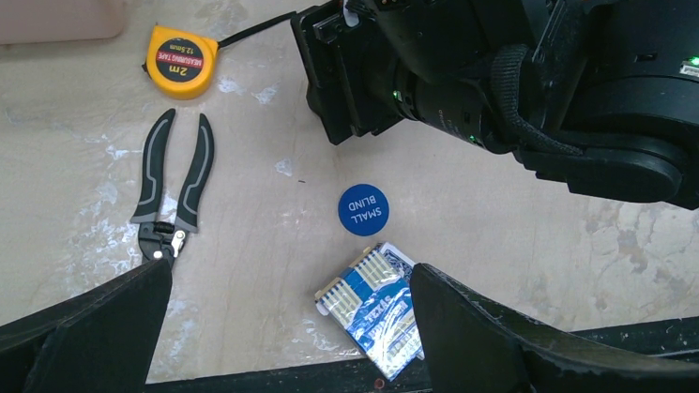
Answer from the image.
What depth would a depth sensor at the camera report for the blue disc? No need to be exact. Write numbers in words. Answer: three hundred eighty-two millimetres
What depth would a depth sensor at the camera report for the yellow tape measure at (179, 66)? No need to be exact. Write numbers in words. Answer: three hundred forty-eight millimetres
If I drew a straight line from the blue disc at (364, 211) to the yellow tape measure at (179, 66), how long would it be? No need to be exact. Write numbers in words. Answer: two hundred nine millimetres
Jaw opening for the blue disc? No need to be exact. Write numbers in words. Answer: forty-nine millimetres
